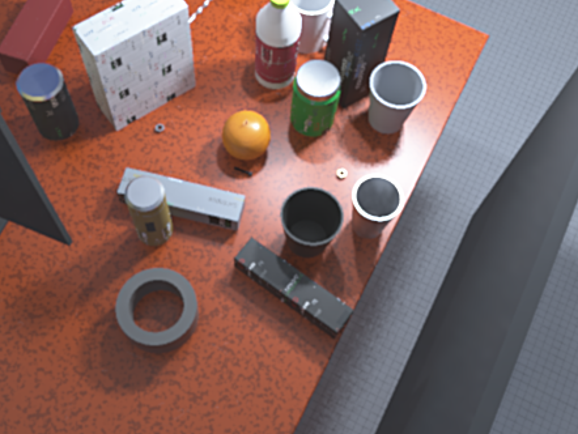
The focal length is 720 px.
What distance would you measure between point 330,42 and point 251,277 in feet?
1.252

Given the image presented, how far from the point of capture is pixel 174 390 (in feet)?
3.268

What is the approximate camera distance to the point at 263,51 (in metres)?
1.129

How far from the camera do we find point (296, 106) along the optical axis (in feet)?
3.666

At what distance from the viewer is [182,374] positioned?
1005 mm

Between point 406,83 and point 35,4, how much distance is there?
61.6 cm

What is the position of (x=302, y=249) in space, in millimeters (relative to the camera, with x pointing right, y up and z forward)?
(20, -46, 1036)

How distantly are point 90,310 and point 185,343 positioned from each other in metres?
0.144

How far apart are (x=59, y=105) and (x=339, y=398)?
92.3cm

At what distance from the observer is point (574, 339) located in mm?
1720

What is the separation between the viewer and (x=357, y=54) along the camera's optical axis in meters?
1.065

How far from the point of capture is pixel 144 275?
1011mm

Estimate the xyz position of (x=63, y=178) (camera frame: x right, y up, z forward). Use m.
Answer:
(-0.349, 0.060, 1.118)

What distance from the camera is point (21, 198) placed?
81.9cm

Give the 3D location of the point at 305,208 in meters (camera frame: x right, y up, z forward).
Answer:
(0.024, 0.013, 1.082)

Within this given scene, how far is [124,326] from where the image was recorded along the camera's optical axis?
0.980 meters
